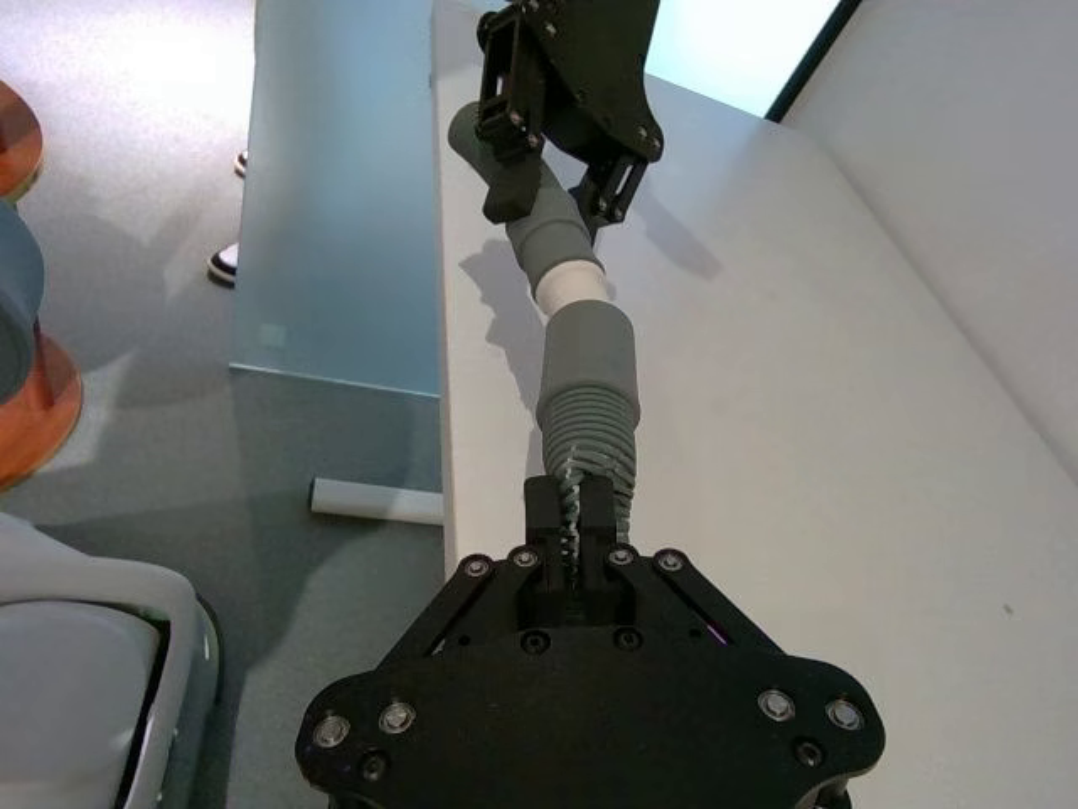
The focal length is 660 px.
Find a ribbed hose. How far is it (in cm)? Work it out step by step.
Pixel: (590, 422)
Endpoints: (545, 461), (634, 464)
Size in pixels = sqrt((634 - 545)**2 + (464 - 461)**2) = 89 px
Actual size ~ 2.4 cm
Distance from the camera = focal length * actual size / size in pixels = 660 * 2.4 / 89 = 17.8 cm
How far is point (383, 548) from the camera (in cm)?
138.8
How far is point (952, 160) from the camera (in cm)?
70.7
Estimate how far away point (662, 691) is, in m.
0.112
